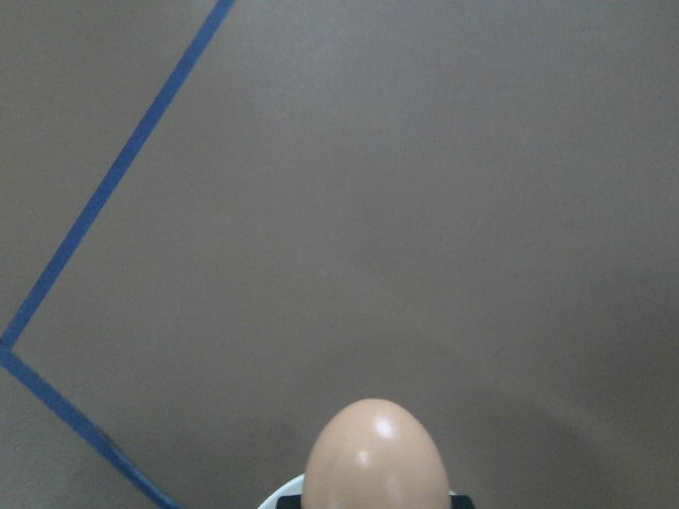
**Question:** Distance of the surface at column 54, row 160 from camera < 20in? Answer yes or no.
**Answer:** Yes

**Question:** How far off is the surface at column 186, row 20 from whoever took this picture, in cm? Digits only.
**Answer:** 29.8

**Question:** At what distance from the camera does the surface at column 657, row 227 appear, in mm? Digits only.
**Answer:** 236

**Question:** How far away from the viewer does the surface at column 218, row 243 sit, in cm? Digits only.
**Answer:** 27.4

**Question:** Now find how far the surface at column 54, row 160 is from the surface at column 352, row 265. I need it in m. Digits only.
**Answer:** 0.196

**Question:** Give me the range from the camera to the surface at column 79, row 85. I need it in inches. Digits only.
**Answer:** 12.0

